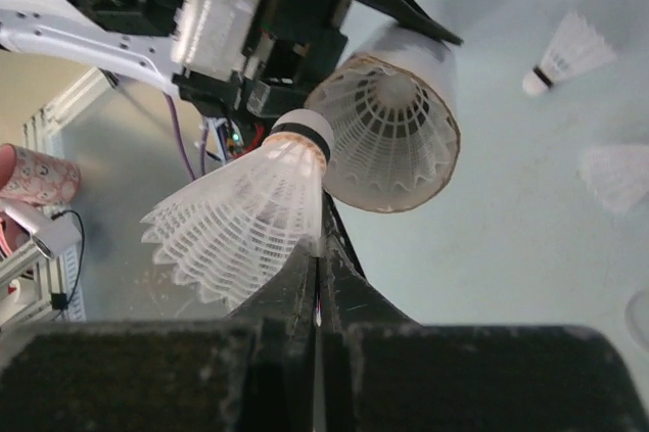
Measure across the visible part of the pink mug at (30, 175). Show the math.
Real size ≈ 9.5 cm
Edges: (28, 149), (34, 204)
Size in pixels = √((34 − 28)² + (204 − 149)²) = 55 px
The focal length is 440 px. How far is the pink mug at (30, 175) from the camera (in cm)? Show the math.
Distance = focal length × real size / size in pixels = 440 × 9.5 / 55 = 76.0 cm
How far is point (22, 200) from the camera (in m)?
0.74
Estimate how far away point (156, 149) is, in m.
0.72
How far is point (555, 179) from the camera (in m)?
0.43
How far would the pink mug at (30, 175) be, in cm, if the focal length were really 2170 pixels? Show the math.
Distance = focal length × real size / size in pixels = 2170 × 9.5 / 55 = 374.8 cm
